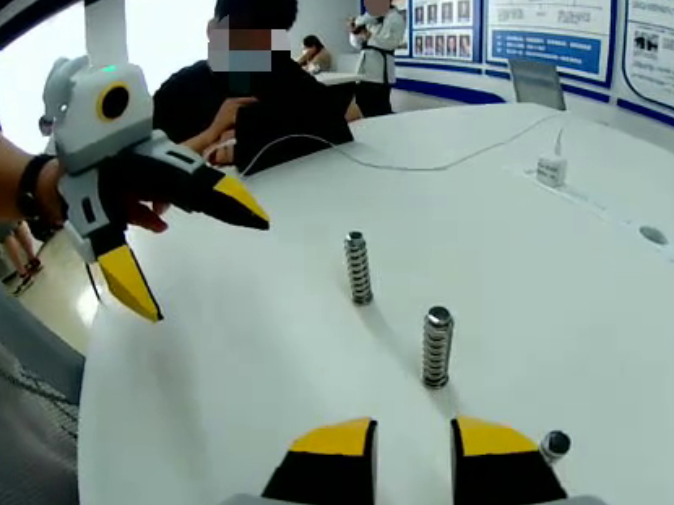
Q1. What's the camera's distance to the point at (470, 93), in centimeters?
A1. It's roughly 267.4 centimeters from the lens.

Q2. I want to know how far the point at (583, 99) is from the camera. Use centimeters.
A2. Roughly 163.8 centimeters from the viewpoint.

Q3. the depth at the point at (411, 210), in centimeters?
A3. The point at (411, 210) sits about 37.6 centimeters away.

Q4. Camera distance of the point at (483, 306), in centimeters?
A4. It's roughly 23.6 centimeters from the lens.

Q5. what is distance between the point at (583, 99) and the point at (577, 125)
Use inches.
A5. Somewhere around 58.5 inches.

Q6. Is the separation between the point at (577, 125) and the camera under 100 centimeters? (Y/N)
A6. Y

